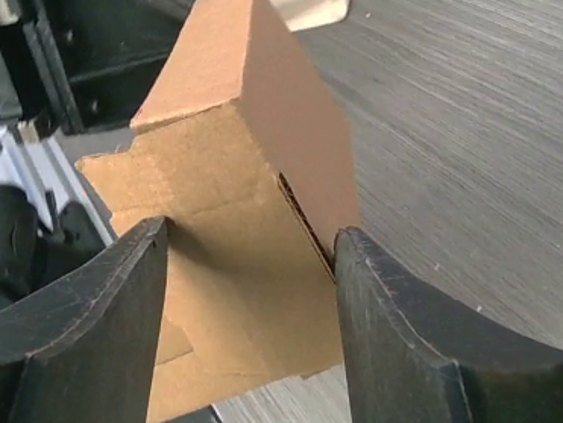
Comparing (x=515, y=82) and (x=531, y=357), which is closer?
(x=531, y=357)

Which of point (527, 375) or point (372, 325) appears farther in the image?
point (372, 325)

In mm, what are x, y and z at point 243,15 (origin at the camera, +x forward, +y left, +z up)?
(187, 12, 63)

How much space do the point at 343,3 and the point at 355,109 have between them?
0.310ft

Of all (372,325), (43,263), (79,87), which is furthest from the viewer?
(43,263)

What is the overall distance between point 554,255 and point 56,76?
26.2cm

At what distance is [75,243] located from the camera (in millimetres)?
559

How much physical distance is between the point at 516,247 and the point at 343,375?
0.127 m

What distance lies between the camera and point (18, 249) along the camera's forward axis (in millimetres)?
431

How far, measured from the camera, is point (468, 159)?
367 mm

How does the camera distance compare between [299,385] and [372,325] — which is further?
[299,385]

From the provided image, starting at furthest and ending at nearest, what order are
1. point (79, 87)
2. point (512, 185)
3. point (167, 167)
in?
point (512, 185)
point (79, 87)
point (167, 167)

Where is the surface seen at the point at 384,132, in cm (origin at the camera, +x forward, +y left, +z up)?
(40.8, -7.1, 5.5)

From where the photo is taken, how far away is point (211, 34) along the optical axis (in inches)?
7.18

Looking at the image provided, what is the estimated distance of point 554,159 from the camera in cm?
33.7

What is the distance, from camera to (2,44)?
20.9 centimetres

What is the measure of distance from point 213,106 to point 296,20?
38.1 cm

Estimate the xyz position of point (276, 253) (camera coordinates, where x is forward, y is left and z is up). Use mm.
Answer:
(145, 1, -10)

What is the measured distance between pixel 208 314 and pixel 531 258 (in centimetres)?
23.0

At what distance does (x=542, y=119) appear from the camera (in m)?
0.348

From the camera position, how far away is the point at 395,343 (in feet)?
0.284

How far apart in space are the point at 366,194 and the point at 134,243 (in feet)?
0.944

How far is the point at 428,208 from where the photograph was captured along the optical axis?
1.220 feet
